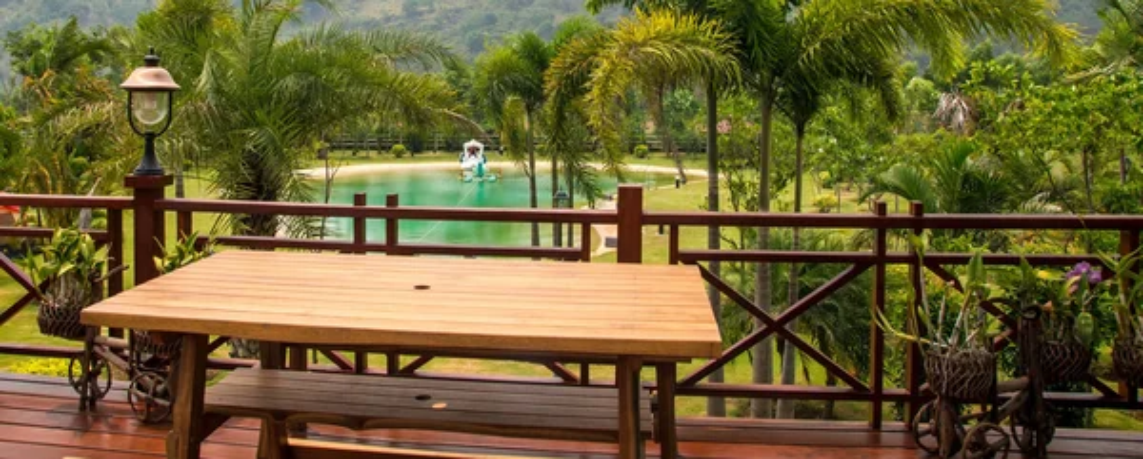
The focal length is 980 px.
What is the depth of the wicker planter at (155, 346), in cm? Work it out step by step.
Edges: (129, 343), (179, 348)
True span ≈ 18.9 cm
Span in pixels = √((179 − 129)² + (348 − 343)²) = 50 px
Depth = focal length × true span / span in pixels = 980 × 18.9 / 50 = 370.4 cm
